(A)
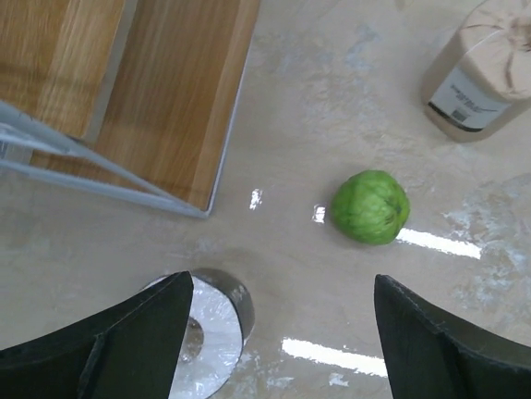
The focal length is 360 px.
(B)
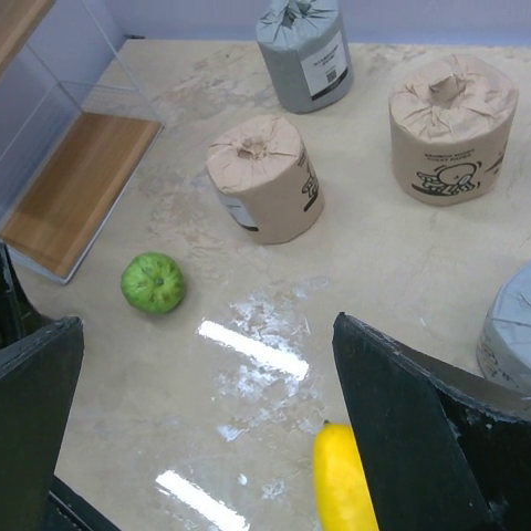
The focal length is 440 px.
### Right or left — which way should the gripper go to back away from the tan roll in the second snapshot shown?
left

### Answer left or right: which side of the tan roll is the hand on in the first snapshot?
left

